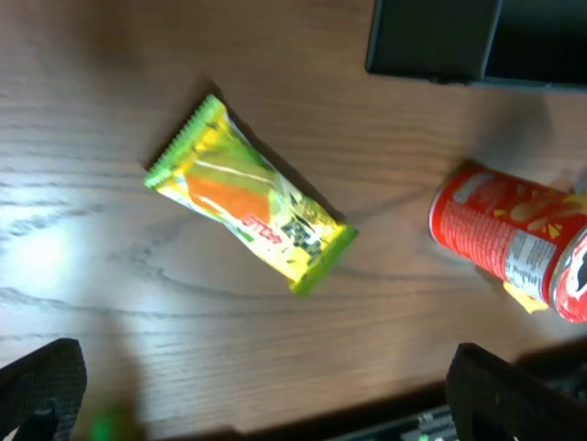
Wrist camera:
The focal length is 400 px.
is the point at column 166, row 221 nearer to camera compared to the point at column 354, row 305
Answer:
yes
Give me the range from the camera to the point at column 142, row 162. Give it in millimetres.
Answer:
204 millimeters
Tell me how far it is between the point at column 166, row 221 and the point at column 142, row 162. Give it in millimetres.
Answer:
37 millimeters
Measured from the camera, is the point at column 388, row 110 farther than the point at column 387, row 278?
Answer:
no
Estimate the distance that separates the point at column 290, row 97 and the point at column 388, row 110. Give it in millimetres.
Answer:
68 millimeters
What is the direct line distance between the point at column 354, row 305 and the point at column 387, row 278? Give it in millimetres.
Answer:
33 millimeters
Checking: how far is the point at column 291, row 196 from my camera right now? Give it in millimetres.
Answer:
227 millimeters
